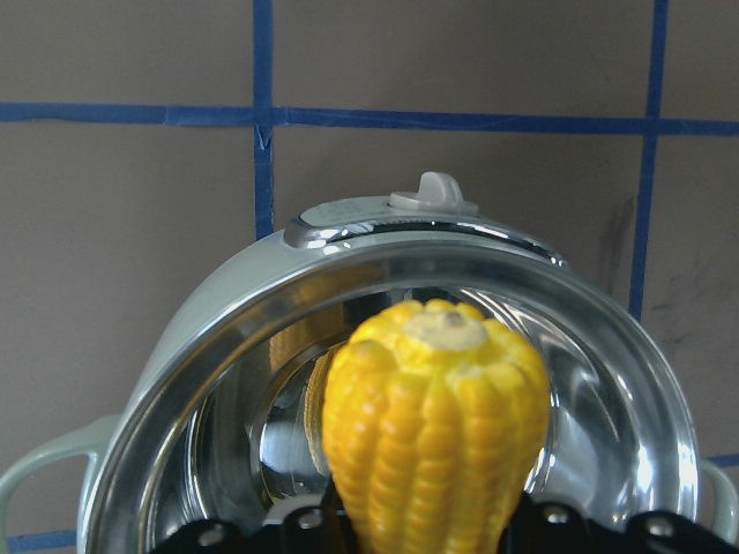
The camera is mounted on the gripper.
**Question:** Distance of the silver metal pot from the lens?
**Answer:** The range from the camera to the silver metal pot is 0.265 m.

